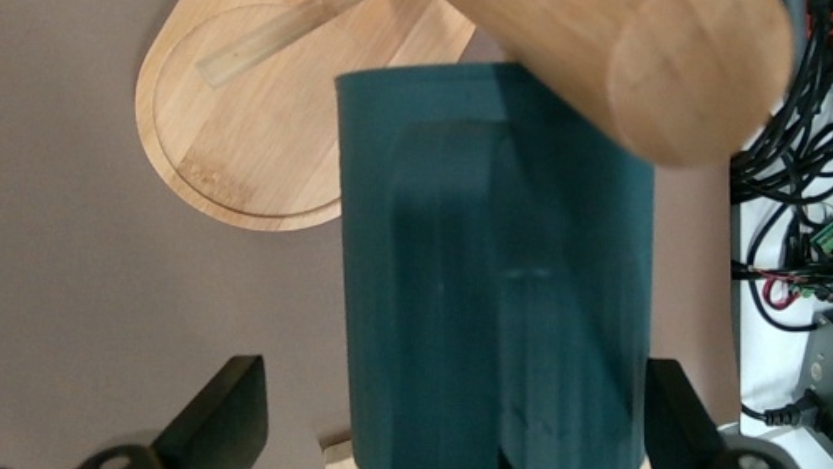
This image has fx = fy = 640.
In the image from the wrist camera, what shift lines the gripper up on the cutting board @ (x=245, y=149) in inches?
Left 4.9 inches and up 1.9 inches.
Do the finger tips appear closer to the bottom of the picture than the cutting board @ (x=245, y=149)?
Yes.
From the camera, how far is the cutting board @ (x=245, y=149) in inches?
Approximately 13.7 inches.
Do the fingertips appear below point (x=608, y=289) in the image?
Yes.
